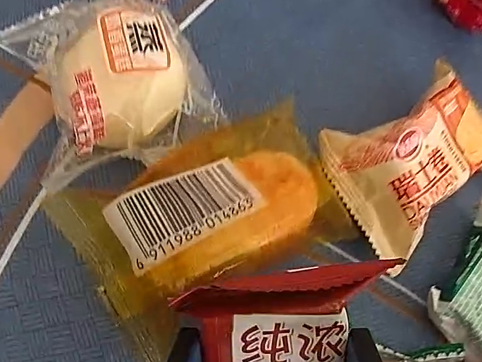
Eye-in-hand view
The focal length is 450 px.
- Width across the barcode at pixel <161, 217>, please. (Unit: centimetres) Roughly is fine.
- About 2 centimetres
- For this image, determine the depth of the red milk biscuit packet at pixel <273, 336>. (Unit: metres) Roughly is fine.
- About 0.11 metres
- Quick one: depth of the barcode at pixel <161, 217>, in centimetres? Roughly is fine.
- About 14 centimetres
